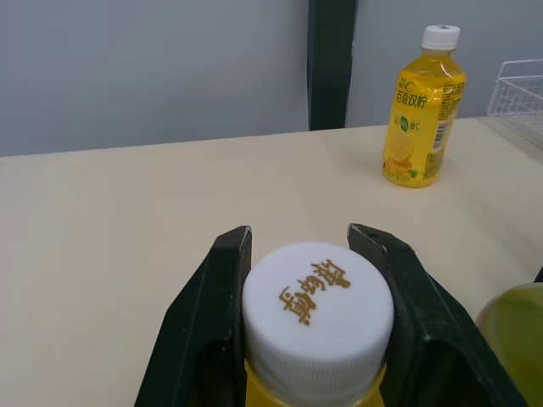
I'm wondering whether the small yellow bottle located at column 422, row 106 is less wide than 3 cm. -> no
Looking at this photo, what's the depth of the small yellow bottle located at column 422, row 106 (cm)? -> 31.9 cm
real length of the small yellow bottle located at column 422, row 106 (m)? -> 0.160 m
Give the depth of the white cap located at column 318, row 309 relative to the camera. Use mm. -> 65 mm
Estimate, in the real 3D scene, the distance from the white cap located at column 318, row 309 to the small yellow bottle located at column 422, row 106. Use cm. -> 31.0 cm
